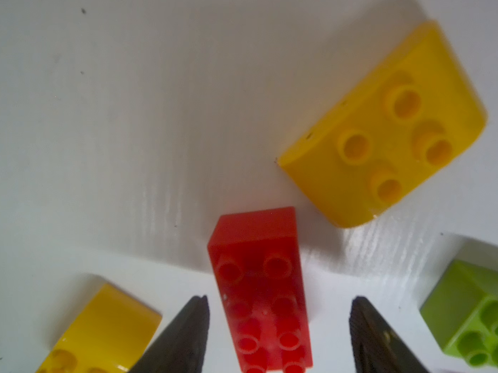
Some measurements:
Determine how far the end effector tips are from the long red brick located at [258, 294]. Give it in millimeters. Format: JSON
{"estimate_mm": 20}
